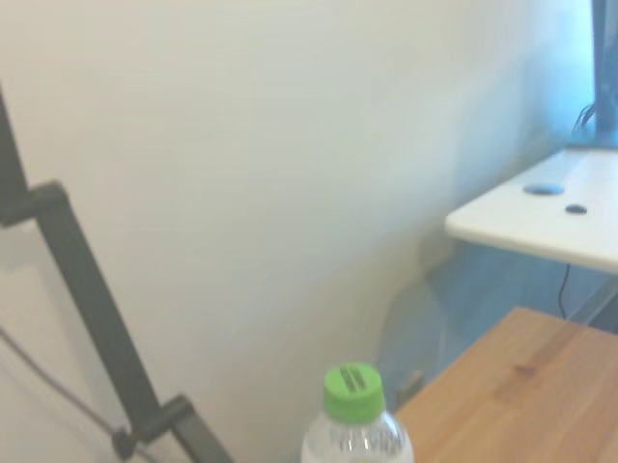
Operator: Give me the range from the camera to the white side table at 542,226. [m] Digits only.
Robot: 0.871
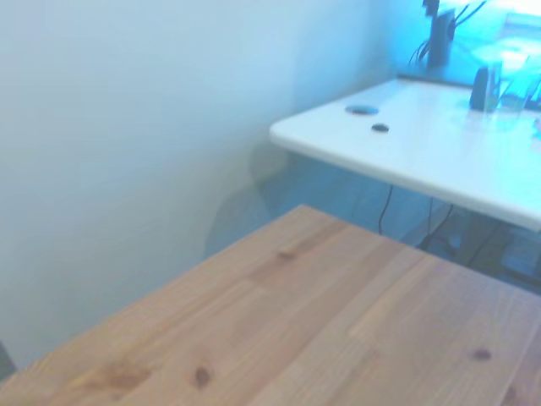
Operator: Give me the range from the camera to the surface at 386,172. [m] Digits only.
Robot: 0.764
